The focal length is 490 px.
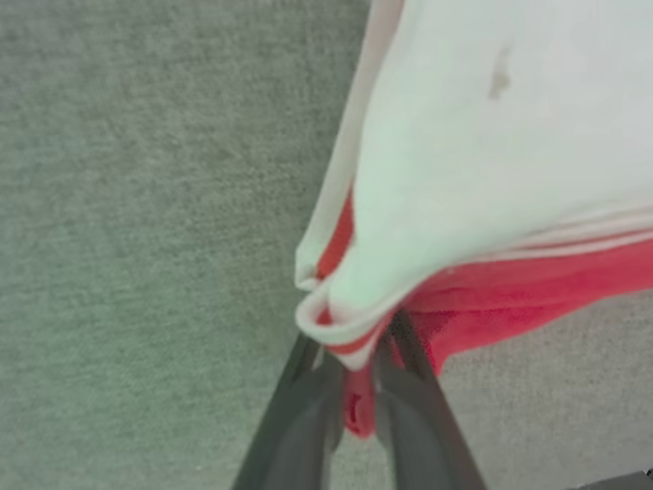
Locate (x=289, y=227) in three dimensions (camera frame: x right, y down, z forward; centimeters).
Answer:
(-0.6, -0.3, 8.4)

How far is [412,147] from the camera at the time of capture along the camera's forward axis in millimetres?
74

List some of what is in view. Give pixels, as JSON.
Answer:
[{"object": "garment", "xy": [625, 58]}]

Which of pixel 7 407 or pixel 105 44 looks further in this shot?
pixel 7 407

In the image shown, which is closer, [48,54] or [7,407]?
[48,54]

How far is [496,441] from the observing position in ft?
0.392

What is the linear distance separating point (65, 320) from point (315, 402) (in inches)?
1.97

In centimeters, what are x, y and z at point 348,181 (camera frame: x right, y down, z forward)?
(0.4, -1.0, 8.0)

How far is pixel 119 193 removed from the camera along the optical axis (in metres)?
0.080

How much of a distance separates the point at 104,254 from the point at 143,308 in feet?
0.039

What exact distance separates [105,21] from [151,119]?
0.048 feet

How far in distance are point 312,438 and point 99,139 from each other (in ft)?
0.177

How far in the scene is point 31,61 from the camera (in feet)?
0.232

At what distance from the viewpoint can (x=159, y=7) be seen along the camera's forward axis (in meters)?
0.068

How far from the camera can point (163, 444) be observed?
0.108 meters

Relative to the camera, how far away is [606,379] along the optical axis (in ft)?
0.370

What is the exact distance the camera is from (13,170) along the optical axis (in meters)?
0.078
